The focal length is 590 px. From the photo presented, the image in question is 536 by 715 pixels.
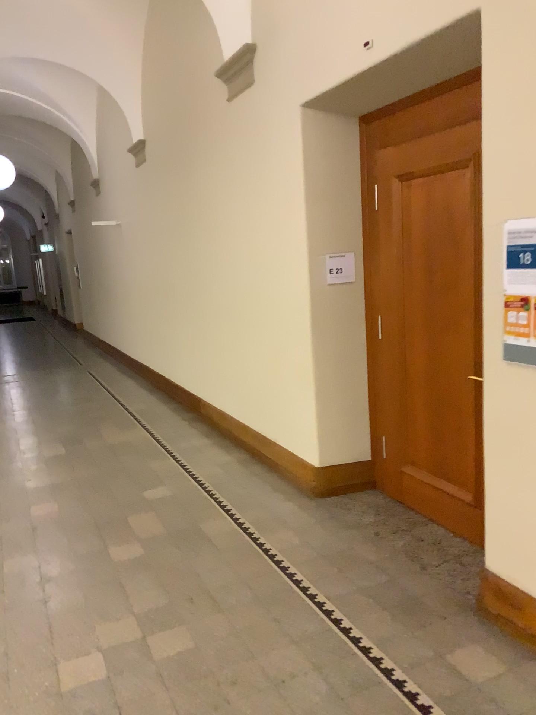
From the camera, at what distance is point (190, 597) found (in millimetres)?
3100

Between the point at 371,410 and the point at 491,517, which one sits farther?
the point at 371,410

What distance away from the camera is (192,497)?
438 centimetres

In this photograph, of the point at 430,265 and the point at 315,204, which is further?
the point at 315,204

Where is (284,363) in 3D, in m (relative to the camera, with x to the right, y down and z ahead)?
(0.14, 0.10, 4.50)

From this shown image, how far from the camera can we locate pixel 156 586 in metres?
3.22

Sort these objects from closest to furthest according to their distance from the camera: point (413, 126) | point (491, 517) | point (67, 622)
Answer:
point (491, 517)
point (67, 622)
point (413, 126)

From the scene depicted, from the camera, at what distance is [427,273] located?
11.7ft

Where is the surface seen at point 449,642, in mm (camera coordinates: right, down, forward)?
(809, 1296, 2621)

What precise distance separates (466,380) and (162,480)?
255 centimetres

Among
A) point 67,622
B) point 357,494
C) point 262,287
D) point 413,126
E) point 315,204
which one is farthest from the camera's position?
point 262,287

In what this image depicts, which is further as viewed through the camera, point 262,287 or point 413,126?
point 262,287

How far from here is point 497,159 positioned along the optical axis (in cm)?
242

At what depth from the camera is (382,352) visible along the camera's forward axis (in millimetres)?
4078

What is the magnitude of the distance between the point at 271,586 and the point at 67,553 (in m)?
1.36

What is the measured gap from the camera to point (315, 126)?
3.89 meters

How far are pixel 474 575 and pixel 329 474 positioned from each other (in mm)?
1363

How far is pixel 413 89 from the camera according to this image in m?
3.36

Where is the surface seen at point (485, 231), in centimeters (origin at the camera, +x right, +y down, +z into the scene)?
(93, -50, 251)

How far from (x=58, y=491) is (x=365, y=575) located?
257 centimetres

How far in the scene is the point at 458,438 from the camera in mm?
3469

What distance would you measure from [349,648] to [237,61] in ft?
13.6

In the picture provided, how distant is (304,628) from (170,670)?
2.10ft
